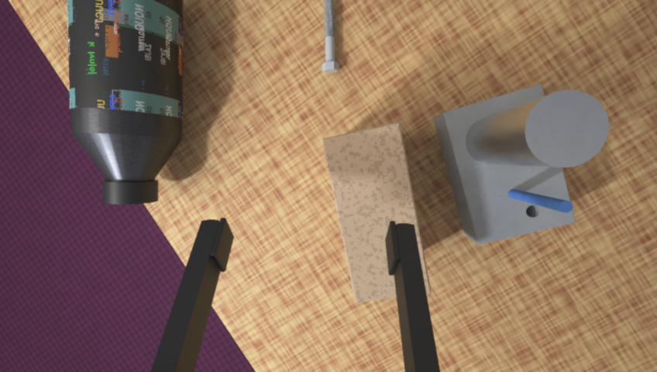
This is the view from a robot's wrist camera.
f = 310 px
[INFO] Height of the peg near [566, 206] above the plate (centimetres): 5
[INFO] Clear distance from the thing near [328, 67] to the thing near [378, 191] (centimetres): 4
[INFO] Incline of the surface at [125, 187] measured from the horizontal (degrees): 27
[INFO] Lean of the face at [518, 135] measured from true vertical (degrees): 0
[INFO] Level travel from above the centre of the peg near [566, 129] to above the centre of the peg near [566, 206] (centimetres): 3
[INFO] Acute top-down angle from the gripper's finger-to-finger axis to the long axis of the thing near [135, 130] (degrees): 88
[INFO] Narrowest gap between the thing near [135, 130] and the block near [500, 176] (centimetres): 16
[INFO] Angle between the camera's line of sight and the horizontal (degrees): 81
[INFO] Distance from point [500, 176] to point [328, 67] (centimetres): 12
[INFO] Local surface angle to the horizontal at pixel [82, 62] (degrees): 8
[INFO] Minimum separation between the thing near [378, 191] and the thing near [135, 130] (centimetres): 10
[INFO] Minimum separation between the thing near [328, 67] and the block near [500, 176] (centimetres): 7
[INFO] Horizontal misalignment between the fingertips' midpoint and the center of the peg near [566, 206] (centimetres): 10
